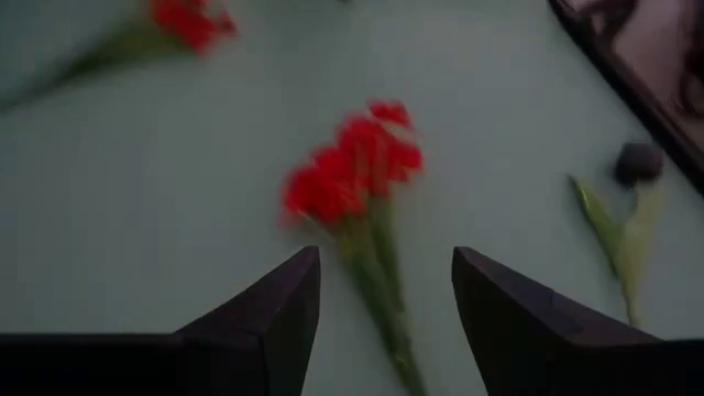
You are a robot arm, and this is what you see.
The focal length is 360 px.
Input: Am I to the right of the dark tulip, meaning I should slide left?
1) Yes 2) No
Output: 2
